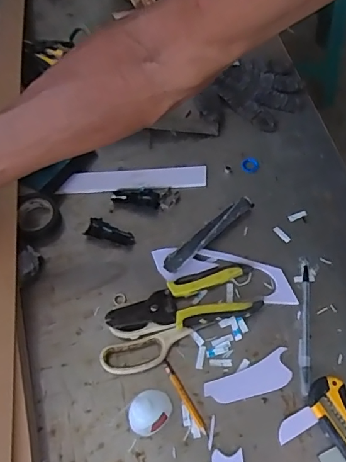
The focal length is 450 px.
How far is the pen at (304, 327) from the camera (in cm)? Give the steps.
Edges: (304, 259), (304, 397)
Real size parallel to the image plane ≈ 15.9 cm
Apparent size = 397 − 259 = 138 px
Depth = focal length × real size ÷ apparent size = 450 × 15.9 ÷ 138 = 51.8 cm
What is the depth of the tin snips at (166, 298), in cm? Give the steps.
Edges: (118, 330), (246, 267)
Real size parallel to the image plane ≈ 16.6 cm
Apparent size = √((246 − 118)² + (330 − 267)²) = 143 px
Depth = focal length × real size ÷ apparent size = 450 × 16.6 ÷ 143 = 52.2 cm
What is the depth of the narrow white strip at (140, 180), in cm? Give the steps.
Edges: (63, 183), (207, 176)
Real size parallel to the image plane ≈ 19.5 cm
Apparent size = √((207 − 63)² + (183 − 176)²) = 144 px
Depth = focal length × real size ÷ apparent size = 450 × 19.5 ÷ 144 = 60.9 cm
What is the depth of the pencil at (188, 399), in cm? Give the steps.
Edges: (164, 361), (207, 434)
Real size parallel to the image plane ≈ 9.0 cm
Apparent size = √((207 − 164)² + (434 − 361)²) = 85 px
Depth = focal length × real size ÷ apparent size = 450 × 9.0 ÷ 85 = 47.6 cm
